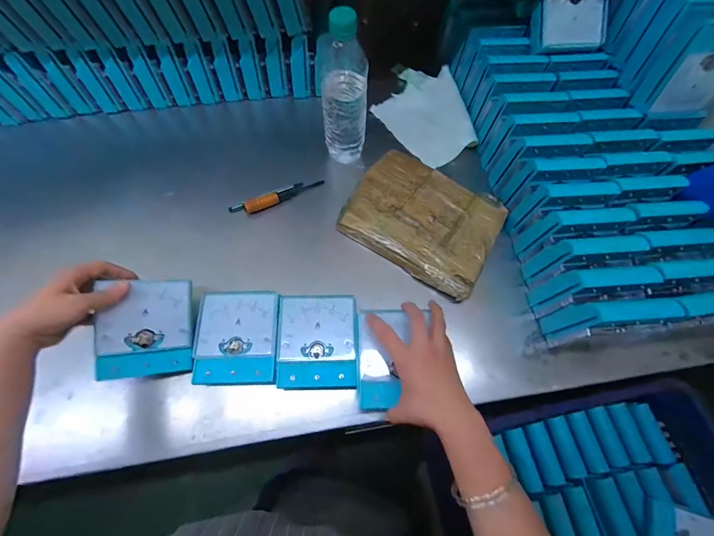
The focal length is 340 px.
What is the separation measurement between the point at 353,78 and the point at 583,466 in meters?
0.74

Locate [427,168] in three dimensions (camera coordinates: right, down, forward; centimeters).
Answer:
(11.5, -16.2, 55.1)

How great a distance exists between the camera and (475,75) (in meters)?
0.58

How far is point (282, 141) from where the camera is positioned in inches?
33.64

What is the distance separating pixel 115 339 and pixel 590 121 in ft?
2.28

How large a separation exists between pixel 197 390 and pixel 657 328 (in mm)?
1133

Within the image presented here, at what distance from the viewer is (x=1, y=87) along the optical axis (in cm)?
54.1

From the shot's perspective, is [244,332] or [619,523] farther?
[619,523]

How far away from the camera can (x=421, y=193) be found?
52.9cm

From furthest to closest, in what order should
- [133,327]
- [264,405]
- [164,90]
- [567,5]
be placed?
1. [264,405]
2. [164,90]
3. [567,5]
4. [133,327]

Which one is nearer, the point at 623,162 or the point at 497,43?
the point at 623,162

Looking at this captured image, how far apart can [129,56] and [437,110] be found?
52.5cm

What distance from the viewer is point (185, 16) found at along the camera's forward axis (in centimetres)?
49.2

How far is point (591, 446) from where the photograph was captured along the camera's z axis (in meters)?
0.60

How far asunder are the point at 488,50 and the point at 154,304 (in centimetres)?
62.8

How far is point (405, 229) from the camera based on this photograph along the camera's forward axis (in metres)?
0.51

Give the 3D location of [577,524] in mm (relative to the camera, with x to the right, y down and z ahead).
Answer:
(361, 420, 552)

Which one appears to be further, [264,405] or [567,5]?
[264,405]

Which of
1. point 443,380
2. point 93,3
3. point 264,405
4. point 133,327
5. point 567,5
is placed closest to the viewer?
point 443,380

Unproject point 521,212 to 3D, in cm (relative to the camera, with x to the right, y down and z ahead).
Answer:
(24.7, -8.3, 50.8)

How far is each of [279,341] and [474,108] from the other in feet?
1.66

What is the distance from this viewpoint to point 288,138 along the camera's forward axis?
0.85m

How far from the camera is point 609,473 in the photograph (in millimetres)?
587
